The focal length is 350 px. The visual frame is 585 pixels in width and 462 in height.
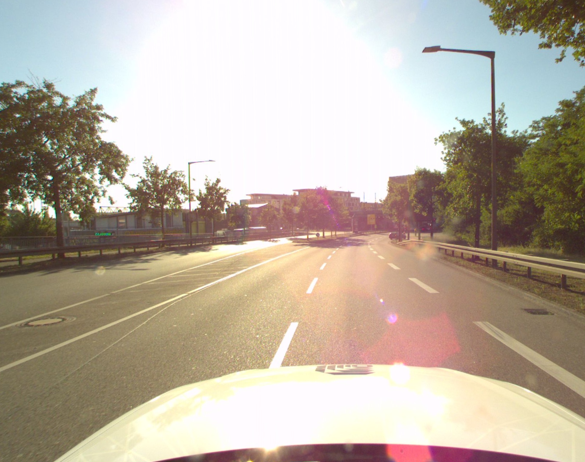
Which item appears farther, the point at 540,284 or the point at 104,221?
the point at 104,221

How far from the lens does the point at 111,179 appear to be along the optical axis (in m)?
20.1

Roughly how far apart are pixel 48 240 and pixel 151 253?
583 centimetres

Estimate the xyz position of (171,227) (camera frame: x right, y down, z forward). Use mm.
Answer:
(-19318, -578, 61098)

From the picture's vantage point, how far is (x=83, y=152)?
62.9 ft

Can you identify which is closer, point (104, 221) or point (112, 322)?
point (112, 322)

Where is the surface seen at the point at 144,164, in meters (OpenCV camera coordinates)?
(-11.87, -5.37, 30.78)

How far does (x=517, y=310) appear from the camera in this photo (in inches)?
250

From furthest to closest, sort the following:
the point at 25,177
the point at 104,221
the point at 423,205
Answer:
the point at 104,221
the point at 423,205
the point at 25,177

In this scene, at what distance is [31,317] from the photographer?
23.8ft

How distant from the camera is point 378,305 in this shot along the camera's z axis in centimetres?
720

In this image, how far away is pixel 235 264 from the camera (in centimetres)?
1839

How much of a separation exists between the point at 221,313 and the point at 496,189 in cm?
1379

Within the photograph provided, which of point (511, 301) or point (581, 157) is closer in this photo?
point (511, 301)

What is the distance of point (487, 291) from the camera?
857 cm

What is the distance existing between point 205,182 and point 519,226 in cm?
3382

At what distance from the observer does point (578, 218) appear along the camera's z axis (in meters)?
16.8

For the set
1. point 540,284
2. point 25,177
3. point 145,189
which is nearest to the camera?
point 540,284

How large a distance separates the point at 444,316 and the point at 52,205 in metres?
22.3

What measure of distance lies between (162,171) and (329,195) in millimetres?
39442

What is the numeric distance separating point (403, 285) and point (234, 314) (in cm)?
519

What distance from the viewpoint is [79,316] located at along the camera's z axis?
24.2 feet

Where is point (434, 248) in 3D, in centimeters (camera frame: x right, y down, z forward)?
(1168, 143, 2726)
